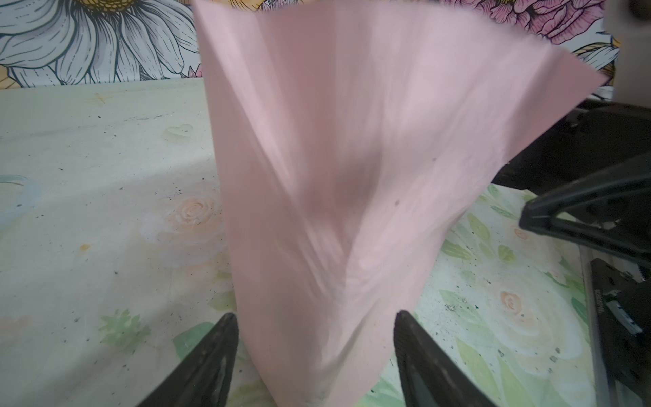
[request] What distance is the point at (x=208, y=328) from the camera at? Tell me briefly.
[reply] 176mm from the camera.
[request] From the camera's point of view, is the point at (x=152, y=268) or the point at (x=543, y=35) farther away? Answer in a sentence.
[reply] The point at (x=543, y=35) is deeper.
[request] Is the distance from the camera to the point at (x=141, y=343) greater than the distance to the point at (x=161, y=112)?
[reply] No.
[request] Is it more than 100mm from the camera to the point at (x=143, y=109)?
[reply] Yes.
[request] Check whether the distance from the camera to the point at (x=534, y=338) exceeds 140mm.
[reply] Yes.
